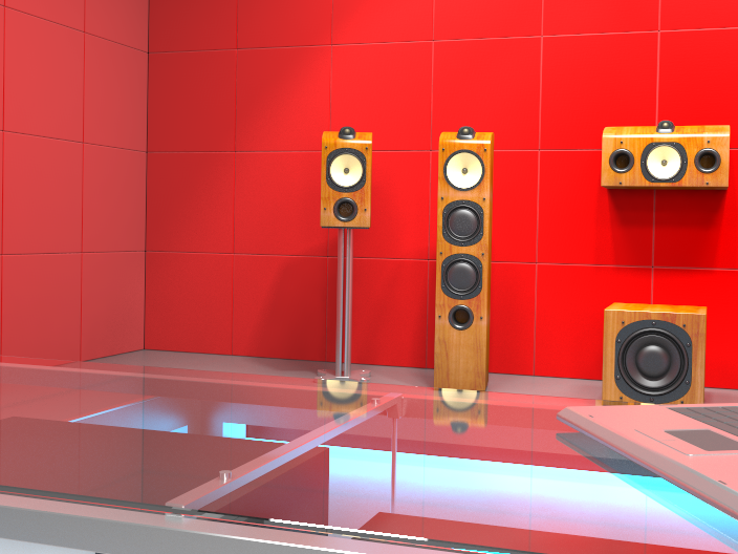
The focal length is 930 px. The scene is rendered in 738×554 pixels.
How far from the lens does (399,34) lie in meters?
4.26

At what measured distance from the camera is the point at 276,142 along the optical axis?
450 cm

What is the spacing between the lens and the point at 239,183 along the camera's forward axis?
4575 millimetres

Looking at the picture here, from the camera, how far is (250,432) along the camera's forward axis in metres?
0.90

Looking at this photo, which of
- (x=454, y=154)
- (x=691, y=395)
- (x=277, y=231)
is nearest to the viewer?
(x=691, y=395)

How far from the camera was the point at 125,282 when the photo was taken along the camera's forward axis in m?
4.63

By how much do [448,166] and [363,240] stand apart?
85 cm

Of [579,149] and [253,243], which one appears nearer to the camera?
[579,149]

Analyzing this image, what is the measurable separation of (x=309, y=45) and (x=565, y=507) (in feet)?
13.1

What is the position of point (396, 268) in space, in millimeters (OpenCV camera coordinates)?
(130, -42, 4310)

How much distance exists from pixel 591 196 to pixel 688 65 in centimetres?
68

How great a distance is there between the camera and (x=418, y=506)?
2.18ft

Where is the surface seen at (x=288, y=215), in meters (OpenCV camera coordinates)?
(-0.38, -0.30, 4.49)

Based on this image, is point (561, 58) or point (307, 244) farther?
point (307, 244)

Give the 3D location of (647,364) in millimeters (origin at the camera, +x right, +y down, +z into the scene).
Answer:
(1009, 318, 3334)

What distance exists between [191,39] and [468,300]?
6.76 feet

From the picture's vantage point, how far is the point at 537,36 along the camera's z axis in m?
4.04

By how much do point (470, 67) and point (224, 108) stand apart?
1.25m

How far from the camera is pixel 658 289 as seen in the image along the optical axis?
12.8ft

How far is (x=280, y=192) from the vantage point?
450 centimetres

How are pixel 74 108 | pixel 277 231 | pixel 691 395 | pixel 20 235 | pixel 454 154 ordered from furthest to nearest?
pixel 277 231 → pixel 74 108 → pixel 20 235 → pixel 454 154 → pixel 691 395

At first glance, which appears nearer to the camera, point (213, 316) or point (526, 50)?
point (526, 50)

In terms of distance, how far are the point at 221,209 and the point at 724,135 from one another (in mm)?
2374
